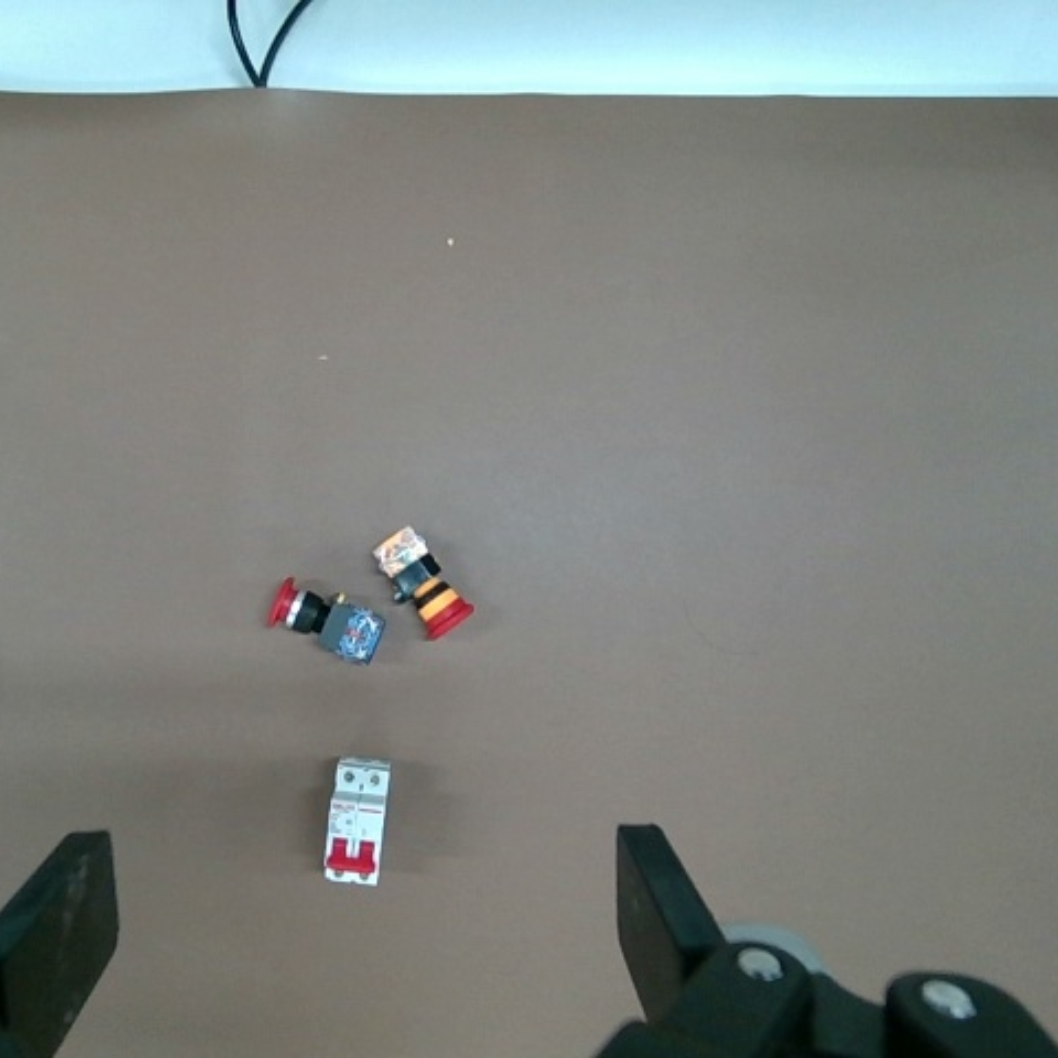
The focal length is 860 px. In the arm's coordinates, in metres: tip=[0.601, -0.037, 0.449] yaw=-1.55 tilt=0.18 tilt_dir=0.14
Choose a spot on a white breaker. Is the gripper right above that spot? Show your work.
White breaker: at (360, 781)
Going straight down, the gripper lands at: (415, 656)
Gap right in the image ≈ -0.036 m
Gap up in the image ≈ -0.080 m
Image right, in the arm's axes = (cos(yaw), sin(yaw)) = (cos(-1.55), sin(-1.55)) = (0.021, -1.000)
Image up, in the arm's axes = (-sin(yaw), cos(yaw)) = (1.000, 0.021)
Move = gap right × image right + gap up × image up = -0.036 × (0.021, -1.000) + (-0.080) × (1.000, 0.021) = (-0.081, 0.034) m
Target = tip + move = (0.601, -0.037) + (-0.081, 0.034) = (0.520, -0.003) m
Distance to move = √((-0.081)² + 0.034²) = 0.088 m
Lined up (within 0.02 m)? 0.088 ≥ 0.02, so no
